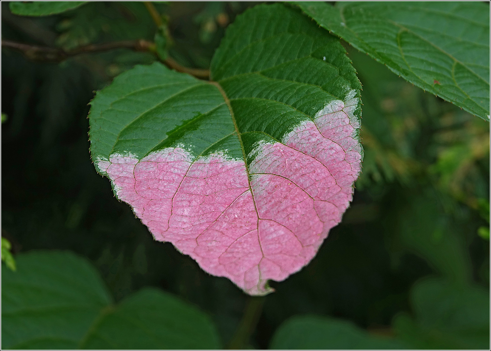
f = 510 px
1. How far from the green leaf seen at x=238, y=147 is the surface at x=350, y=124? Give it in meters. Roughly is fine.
0.04 m.
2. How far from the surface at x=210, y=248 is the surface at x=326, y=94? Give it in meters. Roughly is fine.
0.06 m.
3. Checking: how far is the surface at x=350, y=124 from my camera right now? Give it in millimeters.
163 mm.
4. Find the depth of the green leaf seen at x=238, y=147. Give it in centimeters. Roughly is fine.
17 cm.
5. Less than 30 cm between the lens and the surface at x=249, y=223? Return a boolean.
True
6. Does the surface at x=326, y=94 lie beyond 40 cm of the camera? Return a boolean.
False
